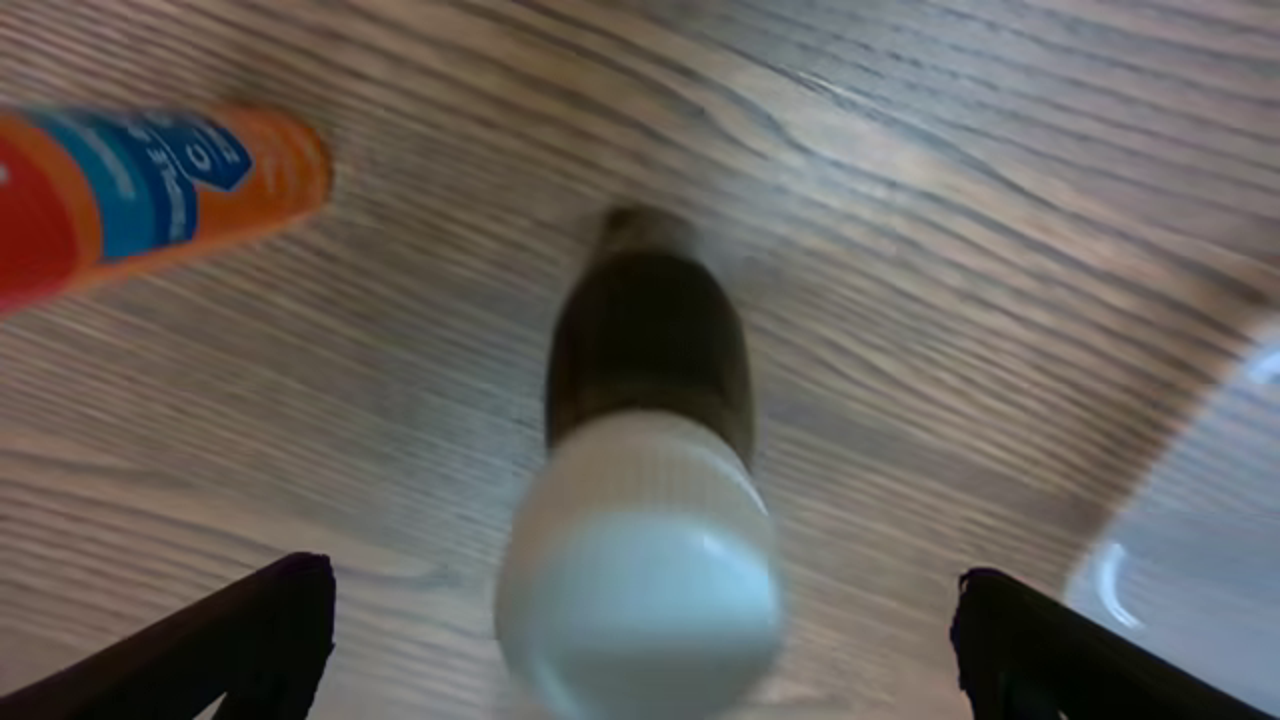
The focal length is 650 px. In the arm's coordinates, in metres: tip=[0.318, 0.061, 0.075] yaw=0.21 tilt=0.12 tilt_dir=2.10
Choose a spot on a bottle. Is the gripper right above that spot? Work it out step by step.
Bottle: pixel (135, 189)
Going straight down, the gripper lands at: (651, 384)
Gap right in the picture ≈ -0.079 m
Gap up in the picture ≈ 0.055 m
Picture right, in the arm's axes = (cos(yaw), sin(yaw)) = (cos(0.21), sin(0.21)) = (0.978, 0.208)
Picture up, in the arm's axes = (-sin(yaw), cos(yaw)) = (-0.208, 0.978)
Move = gap right × picture right + gap up × picture up = -0.079 × (0.978, 0.208) + 0.055 × (-0.208, 0.978) = (-0.089, 0.037) m
Goal = tip + move = (0.318, 0.061) + (-0.089, 0.037) = (0.229, 0.098) m
Length of the move = √((-0.089)² + 0.037²) = 0.096 m
Lined up (within 0.02 m)? 0.096 ≥ 0.02, so no
